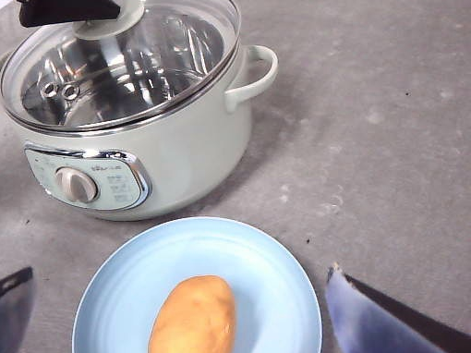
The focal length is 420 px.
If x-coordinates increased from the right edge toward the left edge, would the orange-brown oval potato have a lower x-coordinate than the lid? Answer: Yes
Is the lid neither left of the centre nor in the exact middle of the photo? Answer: No
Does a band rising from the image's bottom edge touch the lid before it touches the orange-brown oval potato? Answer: No
